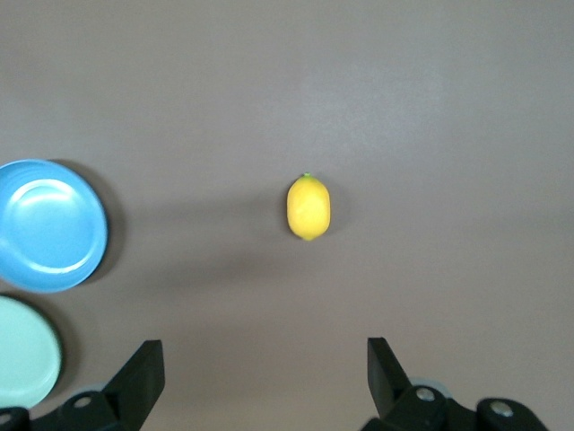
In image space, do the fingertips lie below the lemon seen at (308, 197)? yes
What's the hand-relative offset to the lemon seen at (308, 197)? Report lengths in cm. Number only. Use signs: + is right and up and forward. [3.8, 5.2, 29.7]
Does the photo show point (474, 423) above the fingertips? no
